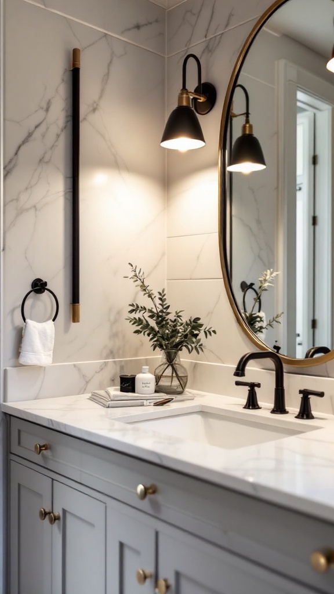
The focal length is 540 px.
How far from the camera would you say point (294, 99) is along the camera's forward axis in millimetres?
1720

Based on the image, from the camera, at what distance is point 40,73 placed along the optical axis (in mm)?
1901

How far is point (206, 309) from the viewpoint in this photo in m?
2.11

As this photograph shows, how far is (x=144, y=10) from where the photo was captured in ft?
7.31

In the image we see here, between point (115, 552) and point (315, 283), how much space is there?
37.3 inches

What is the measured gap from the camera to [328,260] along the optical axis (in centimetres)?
162

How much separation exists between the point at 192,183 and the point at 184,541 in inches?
55.7

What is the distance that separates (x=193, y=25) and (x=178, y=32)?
0.30 ft

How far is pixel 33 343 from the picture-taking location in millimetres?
1795

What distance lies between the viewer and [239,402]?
6.15 feet

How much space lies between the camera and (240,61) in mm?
1935

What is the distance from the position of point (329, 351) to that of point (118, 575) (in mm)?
861

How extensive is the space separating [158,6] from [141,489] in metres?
1.96

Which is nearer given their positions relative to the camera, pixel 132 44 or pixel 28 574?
pixel 28 574

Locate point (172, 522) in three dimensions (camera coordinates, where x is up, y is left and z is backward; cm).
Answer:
(-50, -1, -120)

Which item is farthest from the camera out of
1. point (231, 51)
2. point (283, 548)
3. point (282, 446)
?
point (231, 51)

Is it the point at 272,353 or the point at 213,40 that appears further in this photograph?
the point at 213,40

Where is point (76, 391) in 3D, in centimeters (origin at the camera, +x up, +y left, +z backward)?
(-35, 33, -198)

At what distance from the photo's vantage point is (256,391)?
1.89 m

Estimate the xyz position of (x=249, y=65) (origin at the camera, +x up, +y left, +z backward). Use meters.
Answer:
(0.82, -0.29, -1.92)

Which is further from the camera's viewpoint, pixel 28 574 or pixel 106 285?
pixel 106 285

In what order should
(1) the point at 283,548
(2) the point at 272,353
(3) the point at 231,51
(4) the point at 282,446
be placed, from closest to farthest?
(1) the point at 283,548 < (4) the point at 282,446 < (2) the point at 272,353 < (3) the point at 231,51

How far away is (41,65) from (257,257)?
3.34ft
